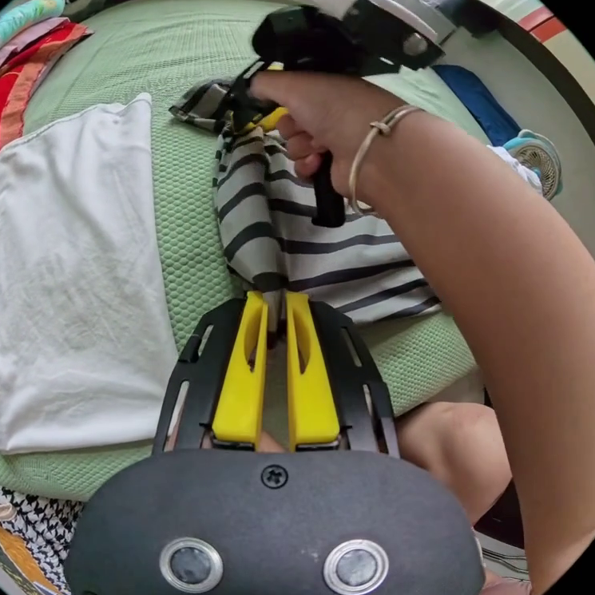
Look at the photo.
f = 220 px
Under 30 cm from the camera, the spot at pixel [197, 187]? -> Yes.
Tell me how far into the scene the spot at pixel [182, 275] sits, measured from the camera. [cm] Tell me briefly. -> It's about 17.6 cm away.
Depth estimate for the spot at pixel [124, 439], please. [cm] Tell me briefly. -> It's about 13.5 cm away.
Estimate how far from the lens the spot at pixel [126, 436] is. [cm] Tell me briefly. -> Around 13.6 cm.
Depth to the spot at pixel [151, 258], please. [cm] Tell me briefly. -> Roughly 15.4 cm.
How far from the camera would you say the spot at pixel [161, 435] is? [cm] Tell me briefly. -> 5.5 cm or so.
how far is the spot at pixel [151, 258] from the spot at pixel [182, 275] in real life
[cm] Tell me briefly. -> Close to 3.1 cm.
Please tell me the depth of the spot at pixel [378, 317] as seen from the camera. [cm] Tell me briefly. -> I'd estimate 23.9 cm.
